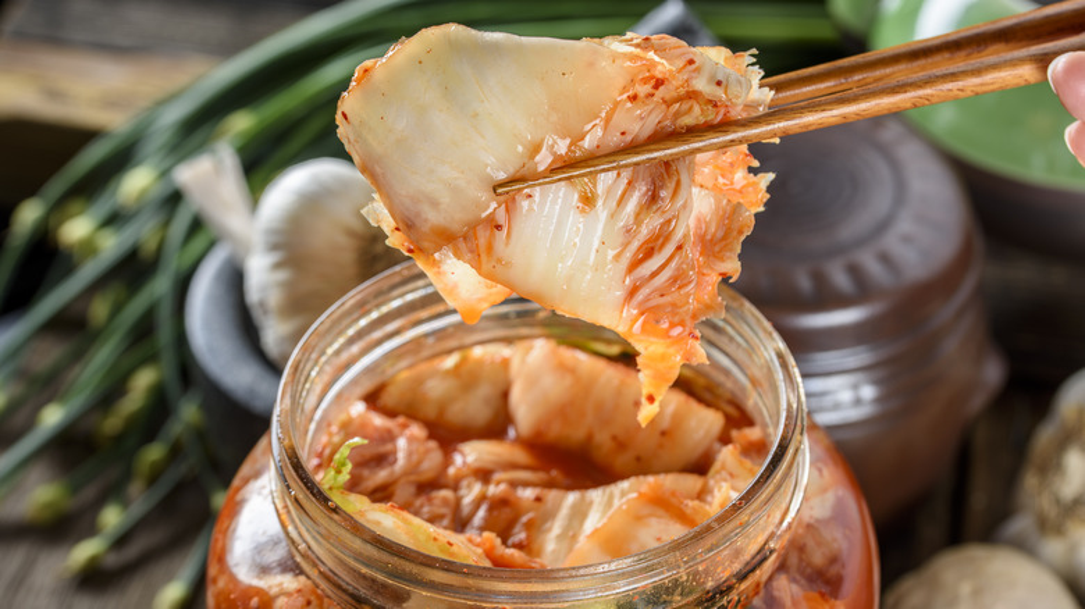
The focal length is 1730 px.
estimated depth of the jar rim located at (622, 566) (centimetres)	23.5
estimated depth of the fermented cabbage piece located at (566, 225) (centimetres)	24.7
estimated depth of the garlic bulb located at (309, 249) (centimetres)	37.8
